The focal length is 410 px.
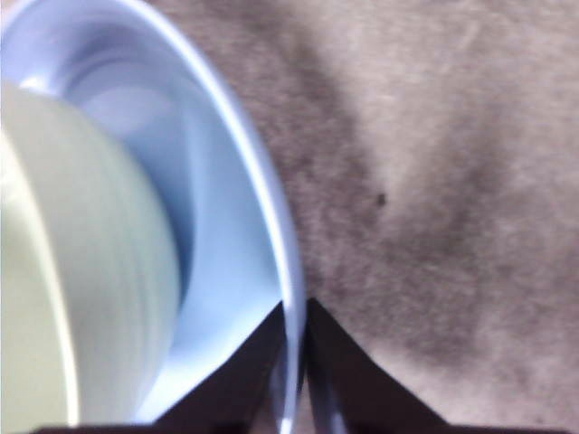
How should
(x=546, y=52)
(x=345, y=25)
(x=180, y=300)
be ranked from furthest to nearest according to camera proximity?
1. (x=180, y=300)
2. (x=345, y=25)
3. (x=546, y=52)

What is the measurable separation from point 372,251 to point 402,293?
13 millimetres

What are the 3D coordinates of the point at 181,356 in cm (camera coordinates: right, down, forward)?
(-4.3, 5.2, 15.2)

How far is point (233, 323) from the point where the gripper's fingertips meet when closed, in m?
0.027

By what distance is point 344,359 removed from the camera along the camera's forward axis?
0.086 m

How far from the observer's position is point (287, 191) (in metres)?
0.122

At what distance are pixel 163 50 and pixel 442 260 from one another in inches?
4.20

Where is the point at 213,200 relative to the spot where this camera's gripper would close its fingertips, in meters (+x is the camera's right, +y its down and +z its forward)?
(-0.029, -0.035, 0.012)

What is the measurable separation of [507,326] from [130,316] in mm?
93

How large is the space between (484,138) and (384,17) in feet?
0.123

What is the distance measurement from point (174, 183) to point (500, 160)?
0.340ft

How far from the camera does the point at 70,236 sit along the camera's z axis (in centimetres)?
9.6

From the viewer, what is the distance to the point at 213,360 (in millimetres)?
143

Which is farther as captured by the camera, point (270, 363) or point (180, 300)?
point (180, 300)

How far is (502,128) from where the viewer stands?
88 millimetres

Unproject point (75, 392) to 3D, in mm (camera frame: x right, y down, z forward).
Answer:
(-49, 40, 92)

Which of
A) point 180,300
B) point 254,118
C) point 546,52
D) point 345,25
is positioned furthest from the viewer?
point 180,300

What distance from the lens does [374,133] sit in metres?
0.104

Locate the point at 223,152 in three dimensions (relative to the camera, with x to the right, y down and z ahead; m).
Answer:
(-0.023, -0.020, 0.130)

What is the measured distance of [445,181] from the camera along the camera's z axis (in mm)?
97

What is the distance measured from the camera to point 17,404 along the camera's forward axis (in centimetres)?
13.6

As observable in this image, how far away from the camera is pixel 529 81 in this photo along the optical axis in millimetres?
84

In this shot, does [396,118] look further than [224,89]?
No

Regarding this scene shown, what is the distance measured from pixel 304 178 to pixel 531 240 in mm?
59

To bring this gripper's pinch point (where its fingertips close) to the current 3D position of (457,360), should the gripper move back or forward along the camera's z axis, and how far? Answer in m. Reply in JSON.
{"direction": "back", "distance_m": 0.022}

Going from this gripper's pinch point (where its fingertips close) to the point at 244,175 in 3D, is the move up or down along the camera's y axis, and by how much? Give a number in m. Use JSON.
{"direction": "up", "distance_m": 0.042}

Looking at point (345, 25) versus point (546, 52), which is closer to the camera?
point (546, 52)
